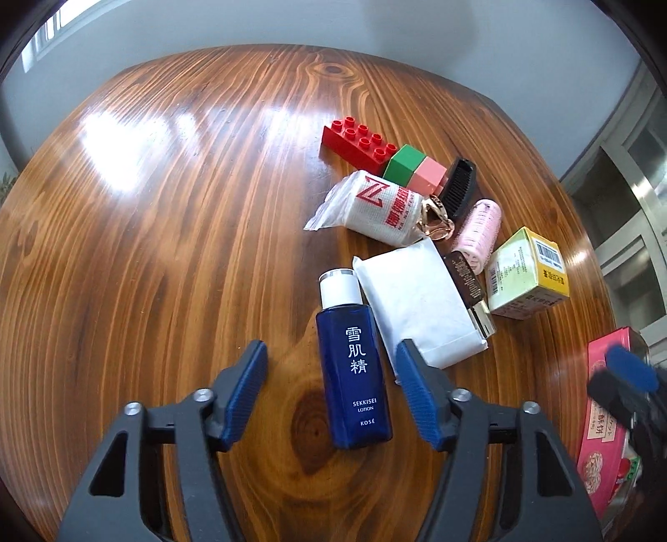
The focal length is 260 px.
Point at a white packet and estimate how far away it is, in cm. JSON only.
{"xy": [367, 204], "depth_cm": 13.6}
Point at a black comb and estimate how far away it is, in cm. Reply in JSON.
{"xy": [459, 189], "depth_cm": 19.3}
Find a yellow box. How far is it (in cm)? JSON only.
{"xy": [526, 275], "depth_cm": 12.4}
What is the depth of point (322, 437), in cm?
11.1
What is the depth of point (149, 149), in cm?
17.8
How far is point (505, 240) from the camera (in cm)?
19.5
